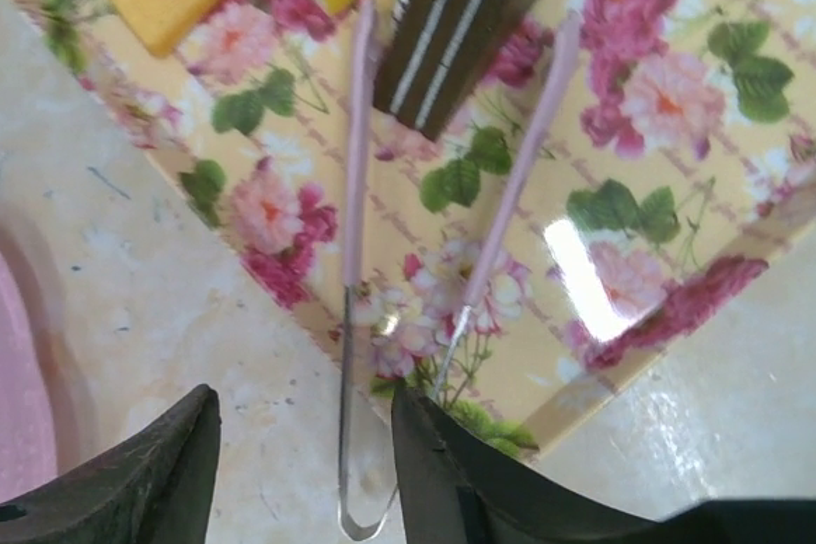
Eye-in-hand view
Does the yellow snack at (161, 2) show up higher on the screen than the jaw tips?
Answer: yes
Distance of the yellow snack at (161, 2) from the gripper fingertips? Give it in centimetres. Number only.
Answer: 17.8
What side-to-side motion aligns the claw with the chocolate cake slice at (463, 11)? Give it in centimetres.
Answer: right by 4.7
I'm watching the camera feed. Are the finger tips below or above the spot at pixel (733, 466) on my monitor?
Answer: above
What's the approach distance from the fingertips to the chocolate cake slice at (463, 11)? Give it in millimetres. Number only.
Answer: 113
